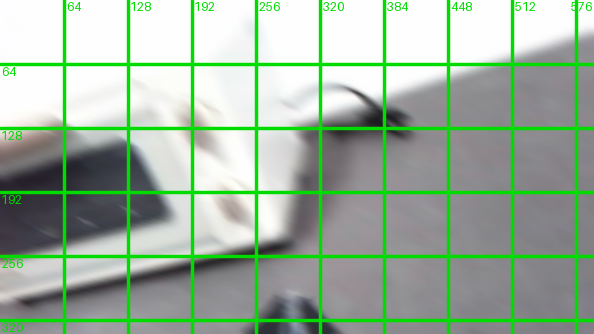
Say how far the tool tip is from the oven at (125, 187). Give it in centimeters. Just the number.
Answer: 36.1
